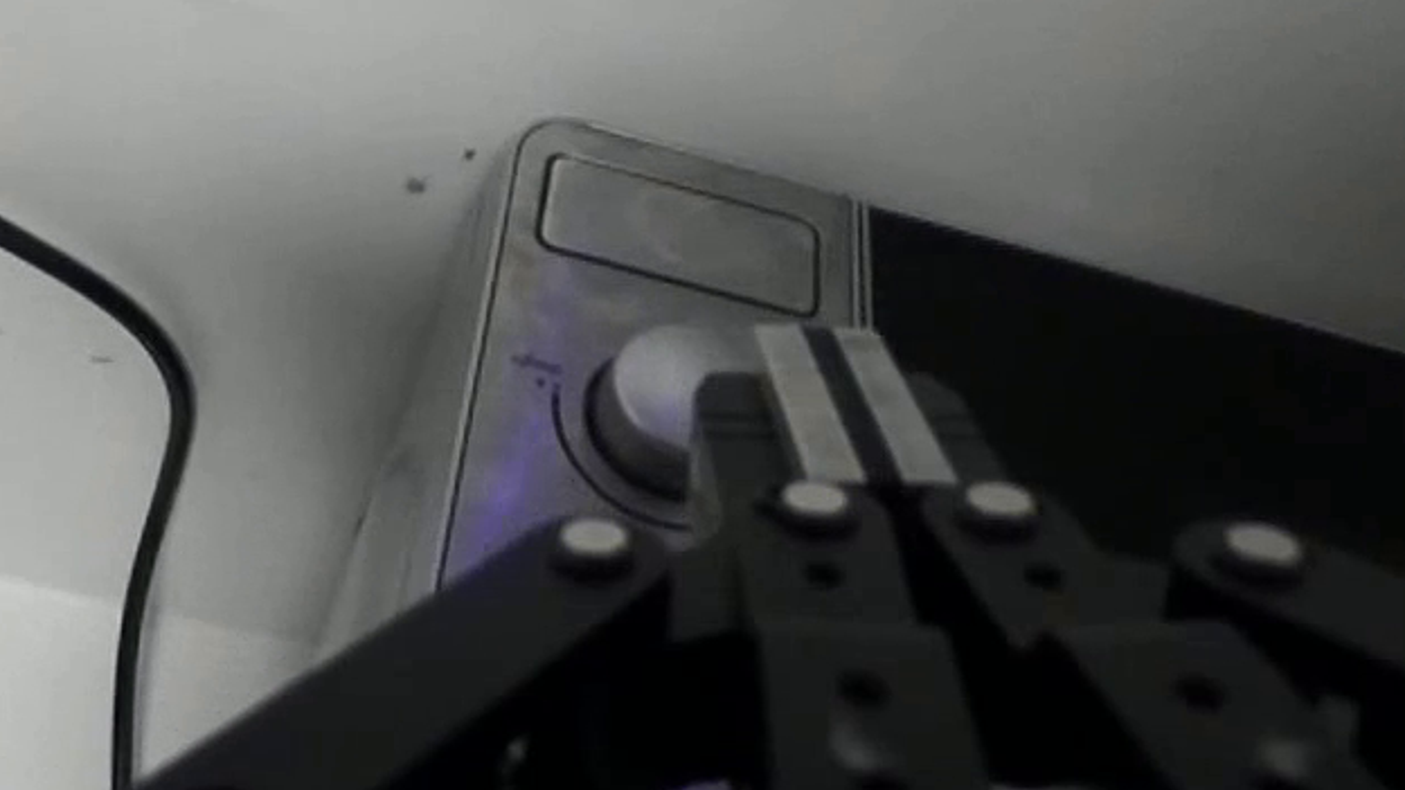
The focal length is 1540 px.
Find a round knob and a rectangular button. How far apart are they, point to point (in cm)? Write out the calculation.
Round knob: pixel (654, 395), depth ≈ 27.5 cm
Rectangular button: pixel (683, 237), depth ≈ 31.6 cm
Gap across the image ≈ 3.0 cm
Depth gap = 31.6 - 27.5 = 4.1 cm
Distance = √(gap across the image² + depth gap²) = √(3.0² + 4.1²) = 5.1 cm
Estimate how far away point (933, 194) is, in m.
0.353
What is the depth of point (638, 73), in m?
0.337
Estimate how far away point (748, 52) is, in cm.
32.9
